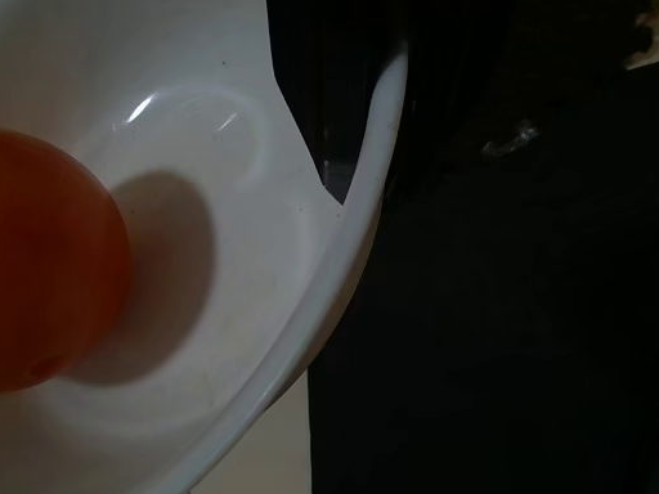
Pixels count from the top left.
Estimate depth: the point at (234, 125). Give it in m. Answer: about 0.150 metres
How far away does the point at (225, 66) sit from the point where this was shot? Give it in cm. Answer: about 15.4 centimetres
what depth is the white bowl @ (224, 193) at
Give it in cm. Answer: about 14.5 centimetres
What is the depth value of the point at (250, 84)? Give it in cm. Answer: about 14.8 centimetres
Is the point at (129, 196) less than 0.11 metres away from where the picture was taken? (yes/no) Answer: no
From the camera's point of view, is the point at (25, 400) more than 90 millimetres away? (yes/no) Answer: yes
